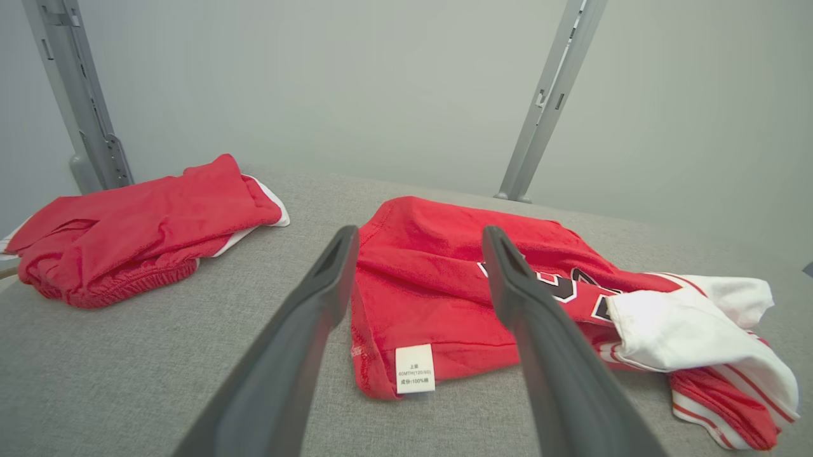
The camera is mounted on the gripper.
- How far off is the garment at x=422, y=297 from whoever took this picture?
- 274mm
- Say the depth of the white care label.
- 218mm
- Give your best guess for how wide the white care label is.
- 26mm
